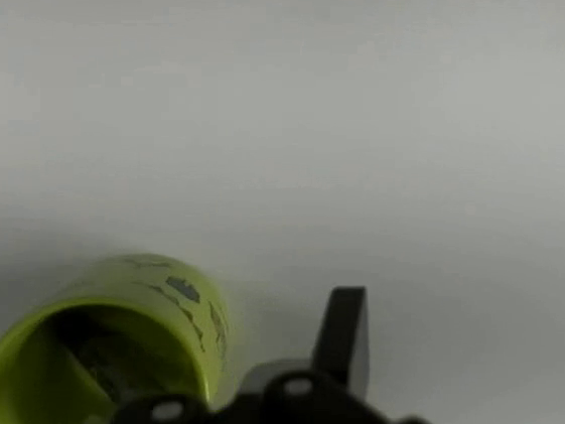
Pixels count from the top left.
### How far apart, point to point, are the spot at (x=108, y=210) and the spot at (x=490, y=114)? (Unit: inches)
7.8 in.

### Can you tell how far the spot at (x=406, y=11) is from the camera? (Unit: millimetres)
370 mm.

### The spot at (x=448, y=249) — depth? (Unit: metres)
0.387 m.

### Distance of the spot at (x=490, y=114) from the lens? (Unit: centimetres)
37.5 cm.

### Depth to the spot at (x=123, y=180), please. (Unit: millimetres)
387 mm.

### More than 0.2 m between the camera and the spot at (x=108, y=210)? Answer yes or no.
Yes.

